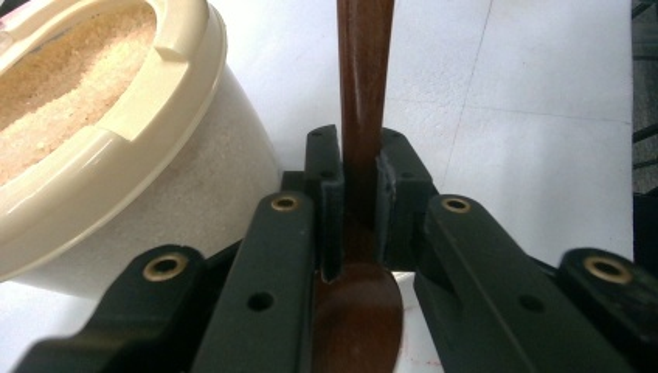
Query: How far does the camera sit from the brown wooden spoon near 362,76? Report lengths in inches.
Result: 3.5 inches
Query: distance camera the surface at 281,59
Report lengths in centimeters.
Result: 36.9 centimeters
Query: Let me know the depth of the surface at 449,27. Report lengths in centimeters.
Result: 32.6 centimeters
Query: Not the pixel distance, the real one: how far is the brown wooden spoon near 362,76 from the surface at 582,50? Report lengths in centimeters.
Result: 28.2 centimeters
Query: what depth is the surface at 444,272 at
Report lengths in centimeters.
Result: 7.4 centimeters
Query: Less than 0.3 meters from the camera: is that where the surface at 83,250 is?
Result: Yes
